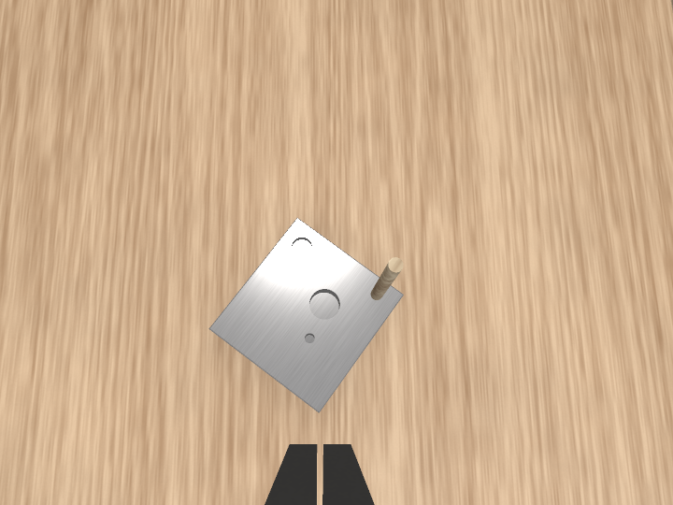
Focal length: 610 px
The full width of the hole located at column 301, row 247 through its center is 11mm.
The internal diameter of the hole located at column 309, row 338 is 5mm.
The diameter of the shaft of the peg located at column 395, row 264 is 6mm.
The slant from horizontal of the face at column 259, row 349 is 0 deg.
